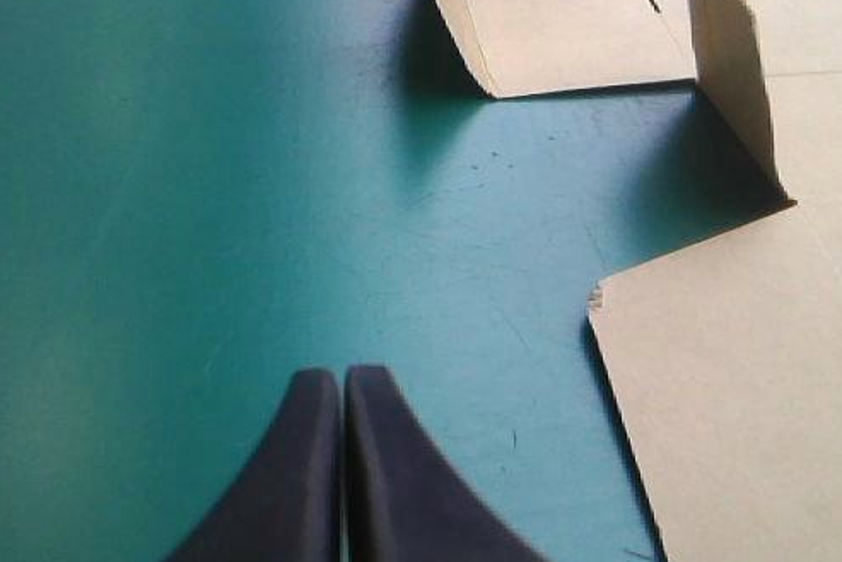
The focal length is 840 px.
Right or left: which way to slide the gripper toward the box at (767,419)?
right

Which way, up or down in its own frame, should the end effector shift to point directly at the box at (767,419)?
down

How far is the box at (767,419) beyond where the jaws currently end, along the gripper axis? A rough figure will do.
15 cm

